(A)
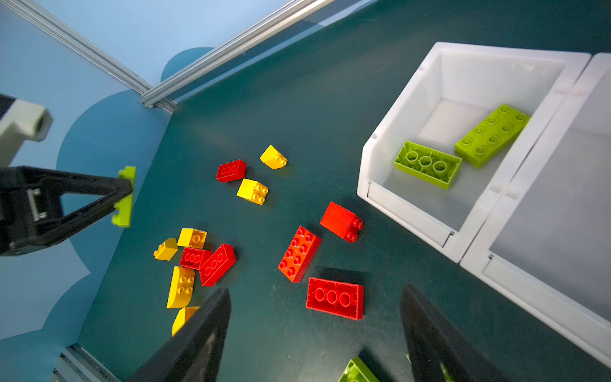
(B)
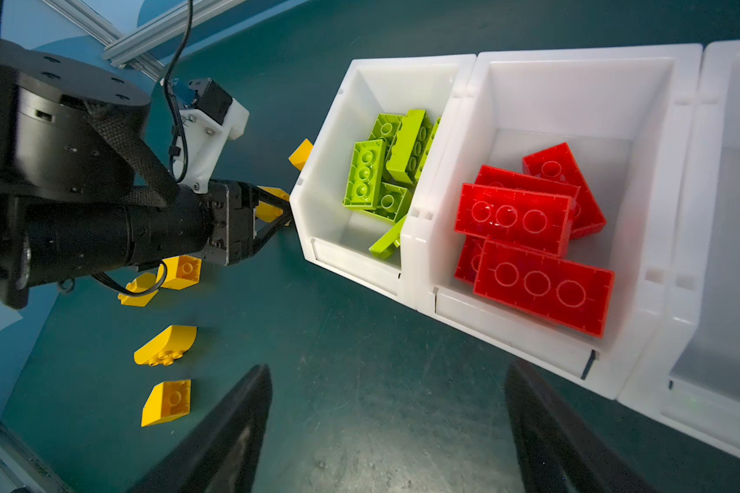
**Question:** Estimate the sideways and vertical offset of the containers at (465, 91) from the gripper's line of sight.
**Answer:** Right: 6.7 cm, up: 6.6 cm.

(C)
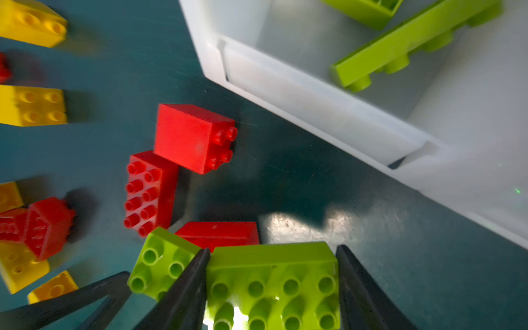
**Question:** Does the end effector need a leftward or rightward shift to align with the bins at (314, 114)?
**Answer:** Right.

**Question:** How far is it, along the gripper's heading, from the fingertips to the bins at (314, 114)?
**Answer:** 2.0 cm.

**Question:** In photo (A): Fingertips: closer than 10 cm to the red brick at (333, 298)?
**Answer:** Nope.

